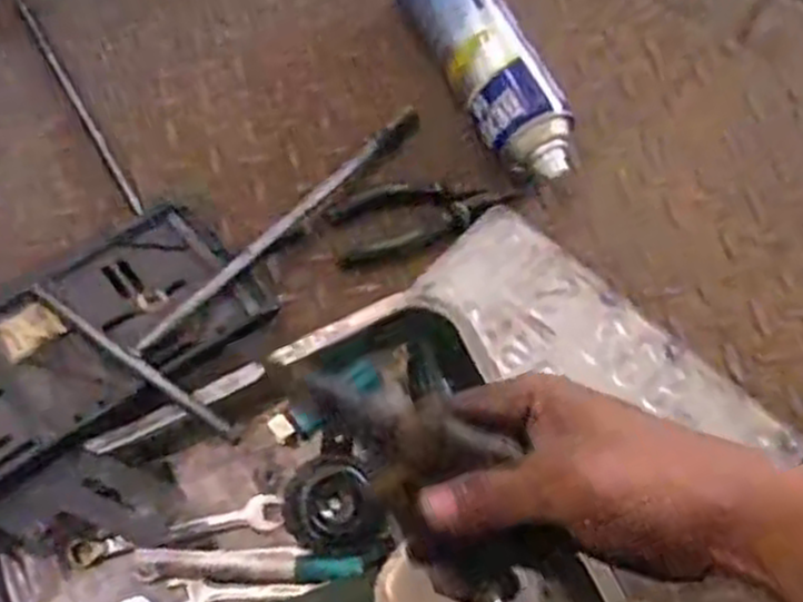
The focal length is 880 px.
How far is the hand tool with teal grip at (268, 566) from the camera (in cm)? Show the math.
Opposite edges: (135, 565), (372, 565)
Actual span parallel to the image plane ≈ 14.9 cm
Apparent span = 372 - 135 = 237 px
Distance from the camera = focal length × actual span / apparent span = 880 × 14.9 / 237 = 55.3 cm
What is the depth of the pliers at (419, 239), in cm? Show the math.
Opposite edges: (337, 264), (525, 191)
Actual span parallel to the image plane ≈ 14.9 cm
Apparent span = √((525 - 337)² + (264 - 191)²) = 202 px
Distance from the camera = focal length × actual span / apparent span = 880 × 14.9 / 202 = 64.9 cm
